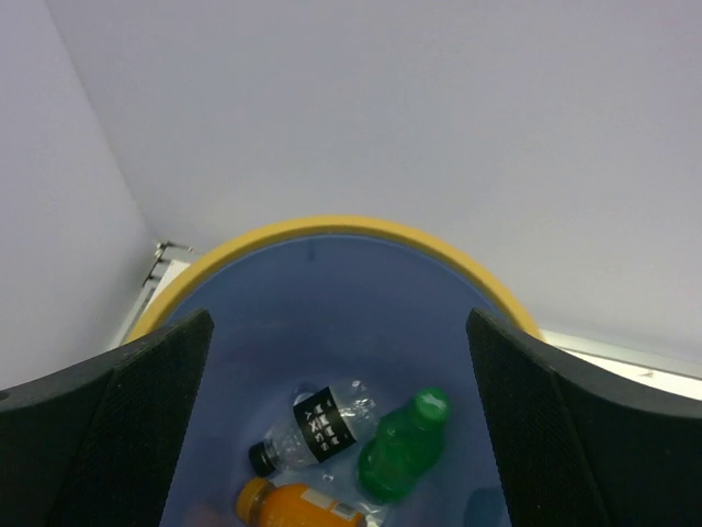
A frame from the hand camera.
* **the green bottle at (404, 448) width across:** 2.3 inches.
